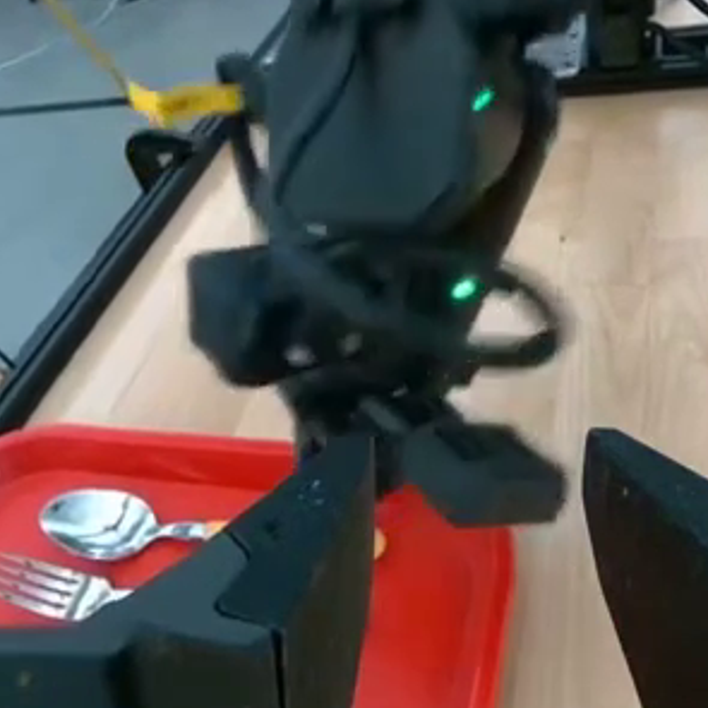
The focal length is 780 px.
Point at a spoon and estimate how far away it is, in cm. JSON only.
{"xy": [102, 524], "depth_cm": 43.2}
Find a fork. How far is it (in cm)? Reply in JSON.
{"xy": [63, 594], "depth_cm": 42.3}
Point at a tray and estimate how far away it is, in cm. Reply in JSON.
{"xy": [433, 654], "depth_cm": 35.5}
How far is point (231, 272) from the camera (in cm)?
27.0
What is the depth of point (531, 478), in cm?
26.3
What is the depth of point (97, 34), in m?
4.090
